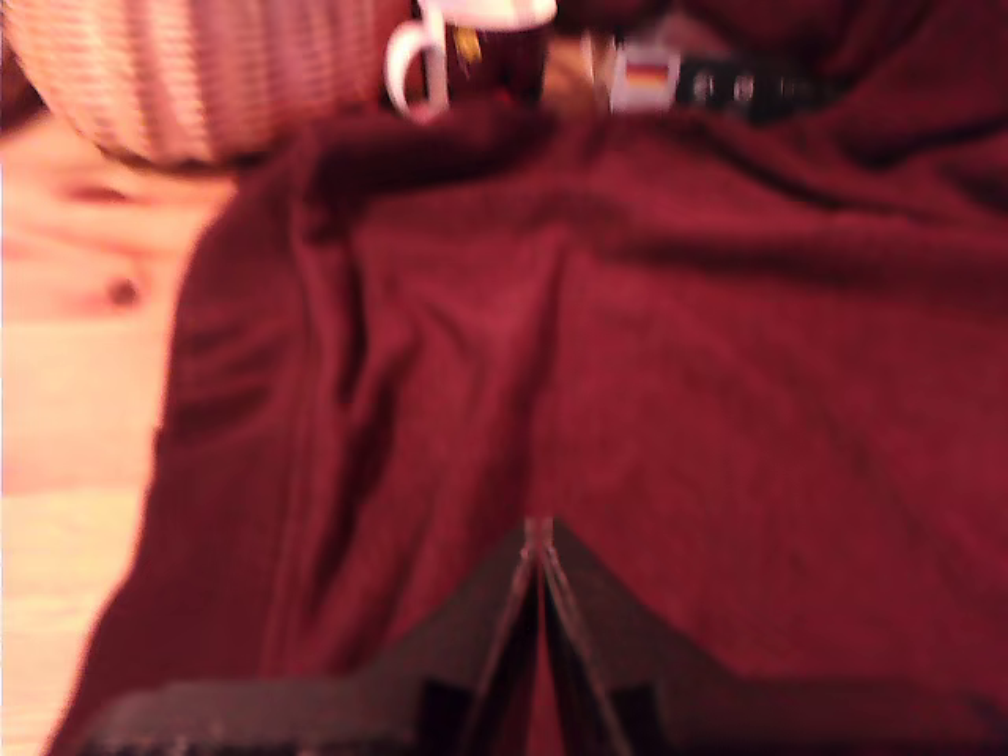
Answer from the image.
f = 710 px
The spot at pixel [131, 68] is 63 millimeters above the table.
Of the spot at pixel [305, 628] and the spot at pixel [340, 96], the spot at pixel [305, 628] is lower.
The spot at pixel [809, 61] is 35 millimeters above the table.
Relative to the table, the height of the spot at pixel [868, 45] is 48 millimeters.
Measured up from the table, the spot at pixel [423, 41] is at 55 millimeters.
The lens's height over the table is 218 millimeters.
